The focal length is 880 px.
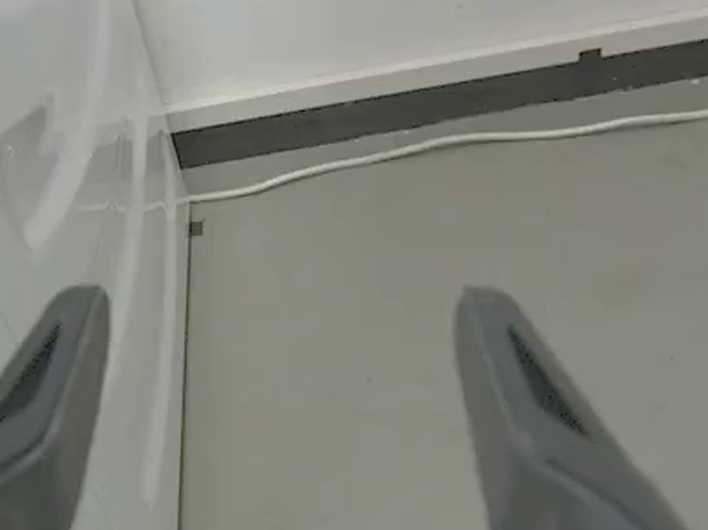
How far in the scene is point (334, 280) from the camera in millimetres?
724

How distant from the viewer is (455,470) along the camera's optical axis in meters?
0.588

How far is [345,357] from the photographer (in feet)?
2.179

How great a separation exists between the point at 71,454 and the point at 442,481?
0.516 metres

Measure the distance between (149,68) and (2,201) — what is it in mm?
438

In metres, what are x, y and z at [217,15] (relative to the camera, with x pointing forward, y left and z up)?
(0.757, 0.123, 0.222)

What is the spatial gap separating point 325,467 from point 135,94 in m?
0.311

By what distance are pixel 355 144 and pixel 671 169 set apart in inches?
11.00

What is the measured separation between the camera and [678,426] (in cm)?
59.3

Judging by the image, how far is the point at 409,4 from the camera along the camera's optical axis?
77.3 centimetres

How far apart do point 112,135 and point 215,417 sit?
0.222m

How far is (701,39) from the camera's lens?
81.8cm

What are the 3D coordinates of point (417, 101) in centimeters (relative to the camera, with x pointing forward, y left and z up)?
(82.6, -5.7, 15.4)

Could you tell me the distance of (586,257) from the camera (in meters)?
0.710

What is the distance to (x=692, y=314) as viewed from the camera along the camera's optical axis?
0.659 meters

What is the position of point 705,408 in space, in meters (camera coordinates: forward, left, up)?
(0.601, -0.229, -0.094)

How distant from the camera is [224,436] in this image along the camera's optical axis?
0.624 metres
